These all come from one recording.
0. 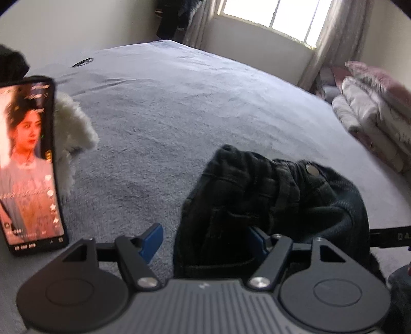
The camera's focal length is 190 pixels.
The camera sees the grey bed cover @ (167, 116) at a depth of 34 cm.
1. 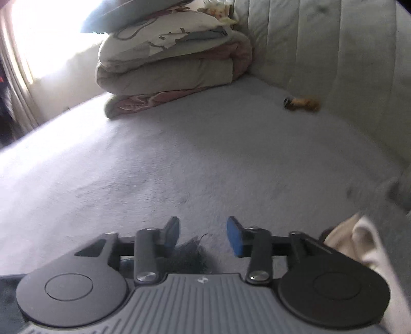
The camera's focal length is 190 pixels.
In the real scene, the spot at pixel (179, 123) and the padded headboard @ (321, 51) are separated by 37 cm, point to point.
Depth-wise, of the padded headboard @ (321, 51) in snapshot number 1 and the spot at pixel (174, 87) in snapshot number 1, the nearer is the padded headboard @ (321, 51) in snapshot number 1.
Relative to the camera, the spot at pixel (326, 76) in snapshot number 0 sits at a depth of 155 cm.
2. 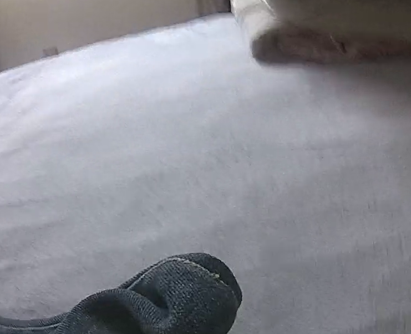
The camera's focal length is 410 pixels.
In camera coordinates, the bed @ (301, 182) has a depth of 36 cm.
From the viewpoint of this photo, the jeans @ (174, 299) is 13 cm away.
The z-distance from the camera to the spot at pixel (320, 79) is 60 cm.
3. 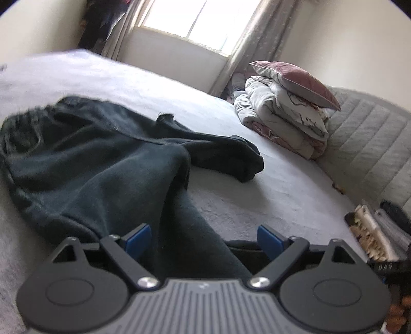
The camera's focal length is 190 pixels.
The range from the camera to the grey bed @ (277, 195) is 42 cm.
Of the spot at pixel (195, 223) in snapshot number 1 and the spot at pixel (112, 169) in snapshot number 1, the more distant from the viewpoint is the spot at pixel (112, 169) in snapshot number 1.
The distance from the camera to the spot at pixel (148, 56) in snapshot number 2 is 94 cm.
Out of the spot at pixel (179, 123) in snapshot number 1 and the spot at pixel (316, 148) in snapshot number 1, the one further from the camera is the spot at pixel (179, 123) in snapshot number 1.
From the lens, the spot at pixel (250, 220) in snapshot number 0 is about 13 cm away.
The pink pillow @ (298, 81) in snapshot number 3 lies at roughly 73 cm from the camera.
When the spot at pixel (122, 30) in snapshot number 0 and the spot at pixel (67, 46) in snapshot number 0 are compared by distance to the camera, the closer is the spot at pixel (67, 46) in snapshot number 0.
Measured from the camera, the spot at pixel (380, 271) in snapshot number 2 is 25 cm away.
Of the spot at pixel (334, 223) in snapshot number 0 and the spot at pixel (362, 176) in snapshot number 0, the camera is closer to the spot at pixel (334, 223) in snapshot number 0.
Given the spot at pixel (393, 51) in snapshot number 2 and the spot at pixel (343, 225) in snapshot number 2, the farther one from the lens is the spot at pixel (393, 51) in snapshot number 2.
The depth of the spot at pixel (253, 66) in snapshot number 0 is 199 cm.
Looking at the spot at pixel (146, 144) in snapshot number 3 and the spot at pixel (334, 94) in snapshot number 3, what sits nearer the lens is the spot at pixel (146, 144) in snapshot number 3.
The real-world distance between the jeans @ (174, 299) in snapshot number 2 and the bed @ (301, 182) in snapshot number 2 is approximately 25 cm.
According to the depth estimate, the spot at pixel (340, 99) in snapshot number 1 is 30 cm from the camera.
